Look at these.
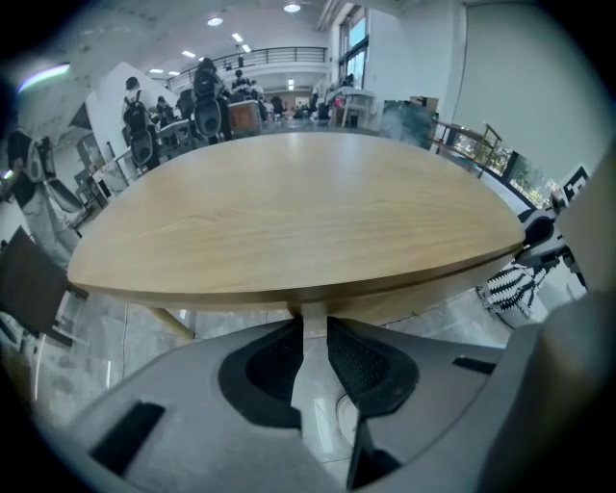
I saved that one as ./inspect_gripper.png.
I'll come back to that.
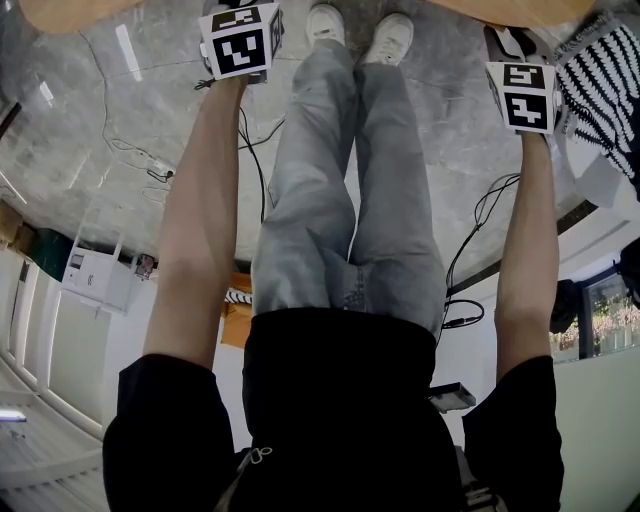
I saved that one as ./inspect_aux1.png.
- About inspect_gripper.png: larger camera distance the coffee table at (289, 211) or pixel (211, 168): pixel (211, 168)
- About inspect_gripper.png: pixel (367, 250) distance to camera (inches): 2.9
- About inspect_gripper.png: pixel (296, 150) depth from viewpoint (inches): 8.4
